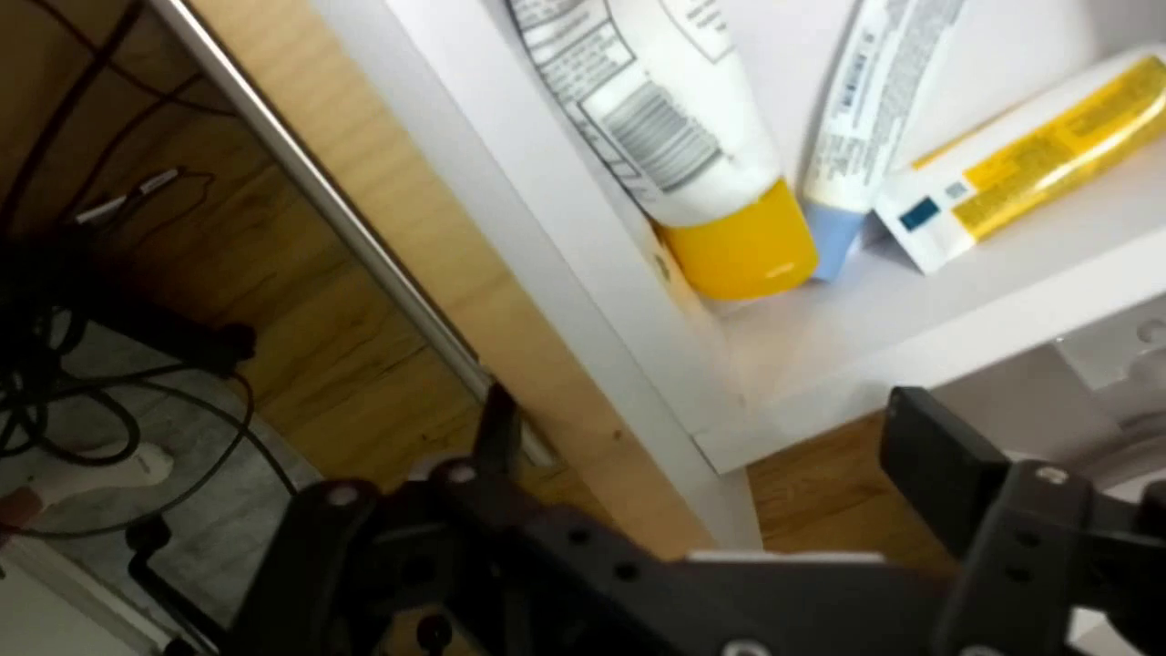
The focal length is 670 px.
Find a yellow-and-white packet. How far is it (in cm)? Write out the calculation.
Pixel: (1028, 164)
Endpoints: (1009, 111), (1059, 196)
Size in the image = sqrt((1059 - 1009)**2 + (196 - 111)**2) = 99 px
Physical size ~ 2.6 cm
Distance = focal length * physical size / size in the image = 670 * 2.6 / 99 = 17.6 cm
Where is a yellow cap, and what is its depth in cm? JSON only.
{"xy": [741, 246], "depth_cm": 16.8}
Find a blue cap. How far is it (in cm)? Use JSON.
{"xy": [833, 236], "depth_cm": 18.3}
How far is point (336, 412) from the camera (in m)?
1.159
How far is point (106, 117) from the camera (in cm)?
93.0
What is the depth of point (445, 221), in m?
0.132
